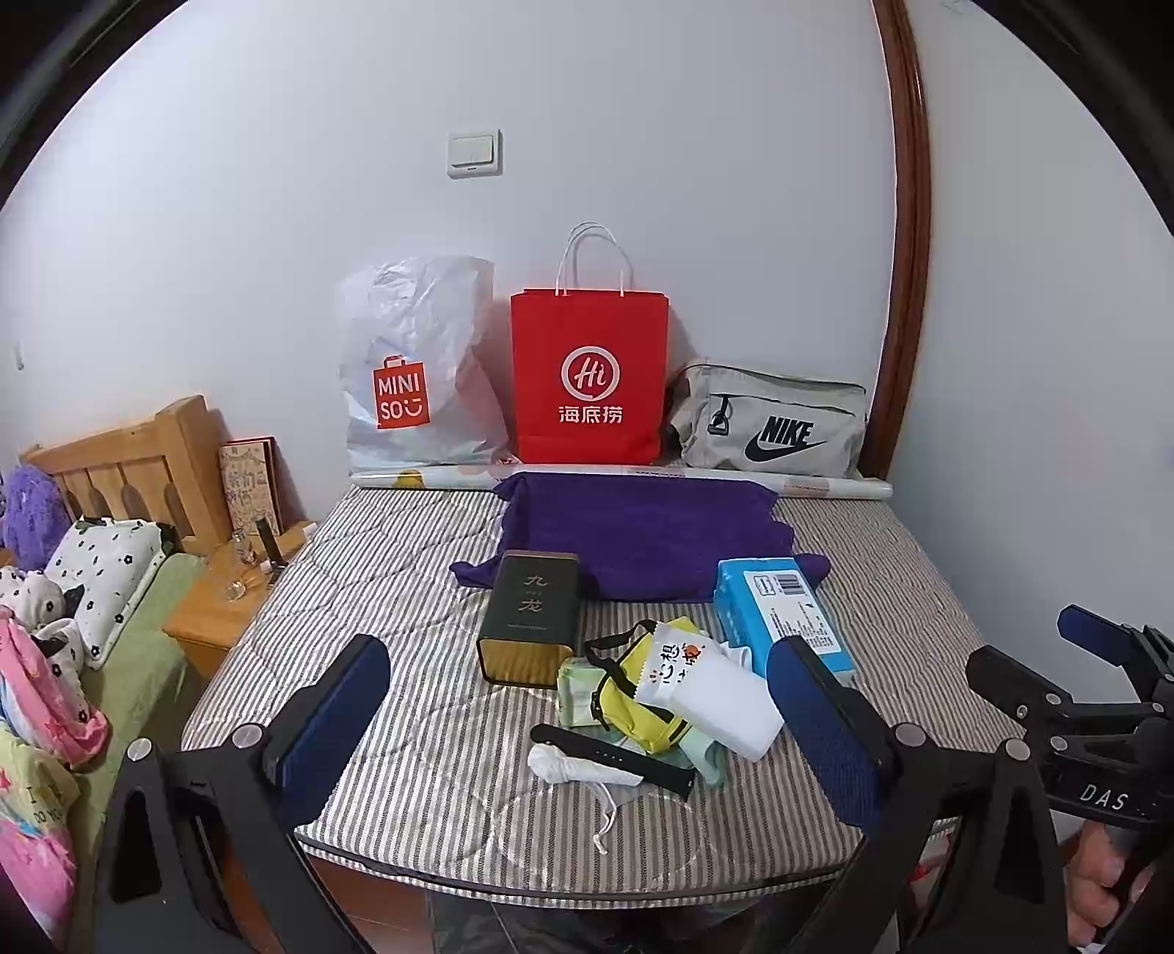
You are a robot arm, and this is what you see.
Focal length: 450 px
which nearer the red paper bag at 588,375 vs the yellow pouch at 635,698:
The yellow pouch.
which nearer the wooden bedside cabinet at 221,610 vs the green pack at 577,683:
The green pack.
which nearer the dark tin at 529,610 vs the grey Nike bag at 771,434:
The dark tin.
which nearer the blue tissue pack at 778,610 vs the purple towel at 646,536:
The blue tissue pack.
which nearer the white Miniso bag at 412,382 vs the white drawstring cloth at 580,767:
The white drawstring cloth.
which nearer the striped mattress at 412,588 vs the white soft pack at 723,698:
The white soft pack.
